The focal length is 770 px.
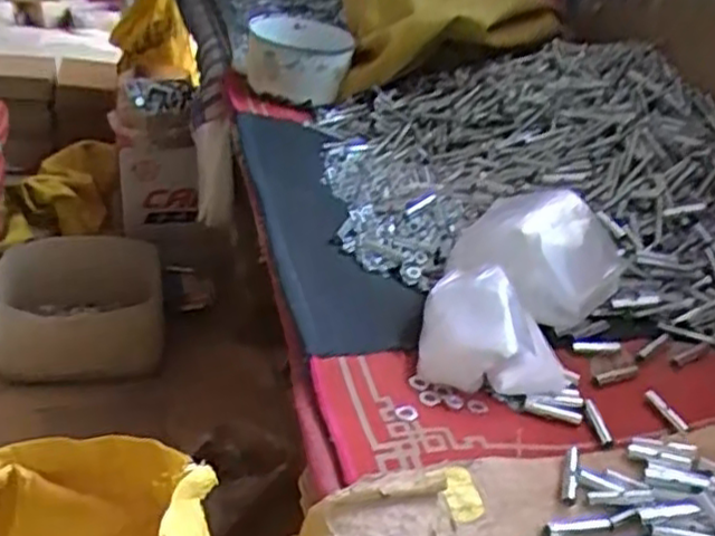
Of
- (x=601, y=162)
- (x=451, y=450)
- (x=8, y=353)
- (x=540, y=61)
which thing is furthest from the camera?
(x=8, y=353)

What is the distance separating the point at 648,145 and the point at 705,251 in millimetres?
132

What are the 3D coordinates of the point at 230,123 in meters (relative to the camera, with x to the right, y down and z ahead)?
(-0.162, -0.185, 0.977)

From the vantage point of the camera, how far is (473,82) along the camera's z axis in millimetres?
922

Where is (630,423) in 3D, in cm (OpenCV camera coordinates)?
(20.3, 11.6, 56.9)

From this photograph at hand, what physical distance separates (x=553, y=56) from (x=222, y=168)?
43.8 cm

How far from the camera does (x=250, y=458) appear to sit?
3.437 ft

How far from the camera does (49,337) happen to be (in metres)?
1.184

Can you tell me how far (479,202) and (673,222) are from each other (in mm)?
187

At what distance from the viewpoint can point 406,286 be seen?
0.698 meters

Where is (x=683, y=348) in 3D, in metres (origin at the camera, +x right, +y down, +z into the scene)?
(0.273, 0.068, 0.642)

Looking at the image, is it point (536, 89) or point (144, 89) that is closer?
point (536, 89)

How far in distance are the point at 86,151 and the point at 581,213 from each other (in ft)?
3.383

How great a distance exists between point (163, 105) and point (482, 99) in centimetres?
62.5

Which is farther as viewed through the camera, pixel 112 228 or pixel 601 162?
pixel 112 228

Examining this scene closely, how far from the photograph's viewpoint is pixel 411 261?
720mm

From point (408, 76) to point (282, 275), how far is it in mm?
383

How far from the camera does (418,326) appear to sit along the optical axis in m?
0.614

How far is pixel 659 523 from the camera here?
1.621 ft

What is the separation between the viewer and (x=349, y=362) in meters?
0.590

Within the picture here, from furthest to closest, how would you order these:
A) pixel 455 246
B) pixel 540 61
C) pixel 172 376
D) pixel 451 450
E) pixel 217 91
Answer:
pixel 172 376
pixel 217 91
pixel 540 61
pixel 455 246
pixel 451 450

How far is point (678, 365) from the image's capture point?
0.626 meters

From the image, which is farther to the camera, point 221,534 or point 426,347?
point 221,534
